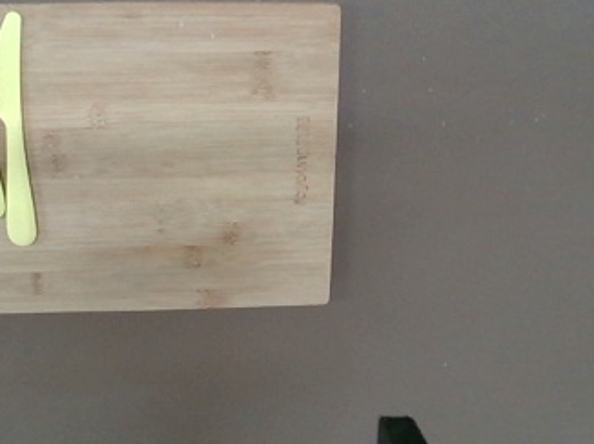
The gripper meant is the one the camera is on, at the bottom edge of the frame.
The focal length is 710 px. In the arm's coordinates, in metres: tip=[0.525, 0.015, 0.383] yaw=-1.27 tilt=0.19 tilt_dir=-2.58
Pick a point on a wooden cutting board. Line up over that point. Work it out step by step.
Wooden cutting board: pixel (179, 121)
Spot straight below the gripper: (174, 114)
Error right in the image ≈ 0.004 m
Error up in the image ≈ -0.005 m
Image right, in the arm's axes = (cos(yaw), sin(yaw)) = (cos(-1.27), sin(-1.27)) = (0.296, -0.955)
Image up, in the arm's axes = (-sin(yaw), cos(yaw)) = (0.955, 0.296)
Move = error right × image right + error up × image up = 0.004 × (0.296, -0.955) + (-0.005) × (0.955, 0.296) = (-0.004, -0.005) m
New position = tip + move = (0.525, 0.015) + (-0.004, -0.005) = (0.521, 0.010) m
Distance to move = √((-0.004)² + (-0.005)²) = 0.006 m
Lined up already (within 0.02 m)? 0.006 < 0.02, so yes
